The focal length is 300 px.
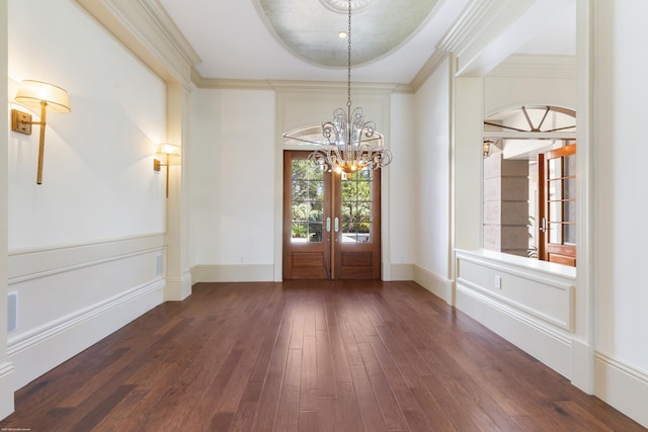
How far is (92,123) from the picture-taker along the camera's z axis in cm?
278

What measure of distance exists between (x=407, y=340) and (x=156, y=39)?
172 inches

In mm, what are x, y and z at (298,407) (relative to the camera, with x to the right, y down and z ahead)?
(-162, 1203, 1877)

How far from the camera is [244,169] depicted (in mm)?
5301

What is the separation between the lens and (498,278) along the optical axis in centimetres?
310

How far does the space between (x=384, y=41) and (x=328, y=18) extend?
922 mm

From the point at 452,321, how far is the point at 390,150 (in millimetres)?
3151

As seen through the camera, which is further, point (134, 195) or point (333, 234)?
point (333, 234)

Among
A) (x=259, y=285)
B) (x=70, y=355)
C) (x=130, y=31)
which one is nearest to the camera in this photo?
(x=70, y=355)

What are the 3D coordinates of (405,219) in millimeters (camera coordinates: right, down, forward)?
(1498, 56, 5488)

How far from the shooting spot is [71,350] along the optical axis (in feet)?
8.30

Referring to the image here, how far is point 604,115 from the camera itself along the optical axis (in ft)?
6.59

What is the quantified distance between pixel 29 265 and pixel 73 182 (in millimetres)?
771

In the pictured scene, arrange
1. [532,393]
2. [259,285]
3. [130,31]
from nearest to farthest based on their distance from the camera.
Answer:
[532,393], [130,31], [259,285]

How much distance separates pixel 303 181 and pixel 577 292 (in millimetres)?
4259

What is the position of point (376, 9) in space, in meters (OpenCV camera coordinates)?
(0.61, -2.43, 3.51)

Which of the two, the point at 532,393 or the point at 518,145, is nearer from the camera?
the point at 532,393

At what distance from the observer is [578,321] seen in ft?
7.07

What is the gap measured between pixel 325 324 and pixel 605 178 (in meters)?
2.72

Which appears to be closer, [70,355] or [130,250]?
[70,355]

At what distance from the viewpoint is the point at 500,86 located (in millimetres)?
4105

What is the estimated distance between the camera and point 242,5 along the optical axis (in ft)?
11.1

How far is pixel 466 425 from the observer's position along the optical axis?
5.65ft
